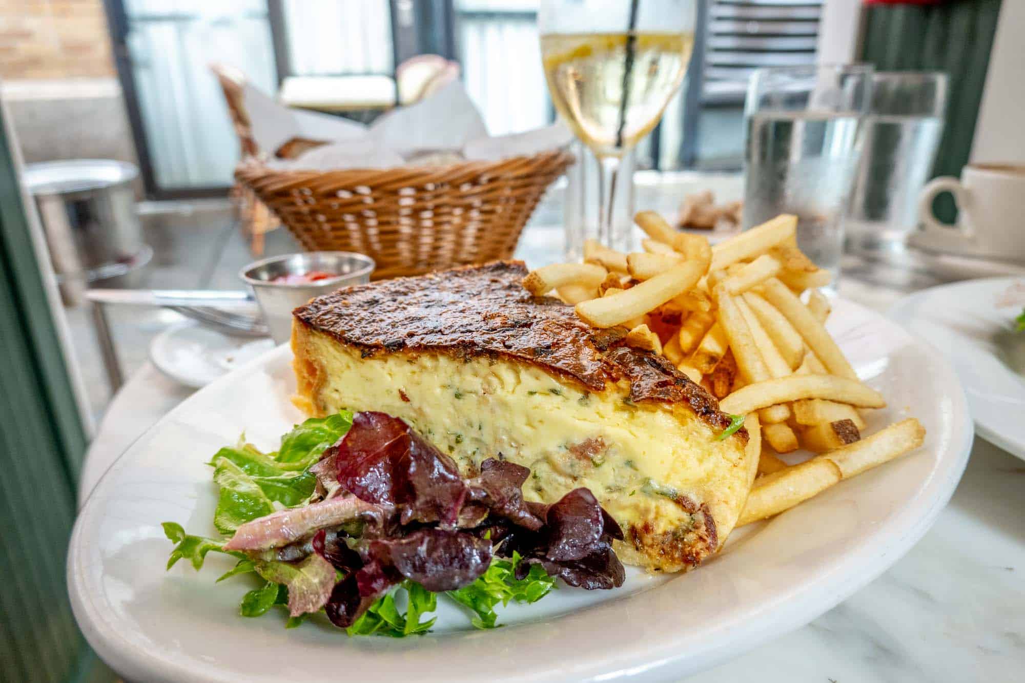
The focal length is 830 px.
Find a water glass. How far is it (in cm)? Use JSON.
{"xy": [804, 151], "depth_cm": 41.7}
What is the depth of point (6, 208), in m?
0.451
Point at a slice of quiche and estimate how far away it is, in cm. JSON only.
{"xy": [534, 401], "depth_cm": 25.4}
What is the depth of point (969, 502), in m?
0.262
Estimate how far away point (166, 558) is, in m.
0.225
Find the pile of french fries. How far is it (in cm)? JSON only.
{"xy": [741, 347], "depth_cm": 26.9}
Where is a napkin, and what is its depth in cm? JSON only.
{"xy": [391, 133], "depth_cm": 49.9}
